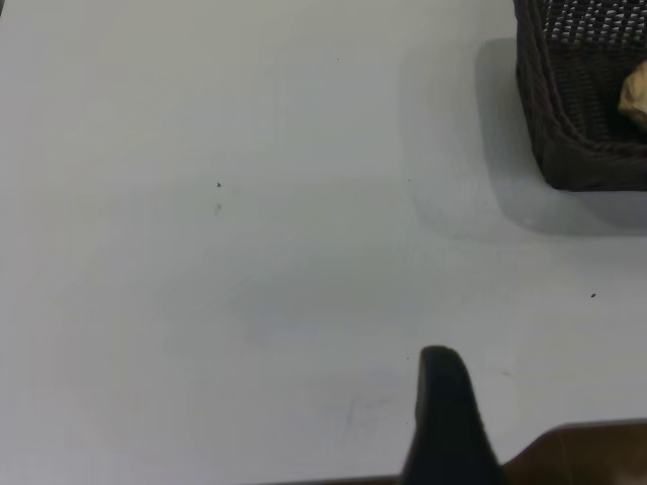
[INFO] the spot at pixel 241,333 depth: 442 millimetres.
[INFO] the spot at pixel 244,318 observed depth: 447 millimetres.
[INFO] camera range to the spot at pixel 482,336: 437 millimetres.
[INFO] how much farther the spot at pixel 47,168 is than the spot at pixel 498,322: 68 millimetres.
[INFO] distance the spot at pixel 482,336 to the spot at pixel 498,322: 16 millimetres.
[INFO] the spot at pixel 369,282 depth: 457 millimetres.
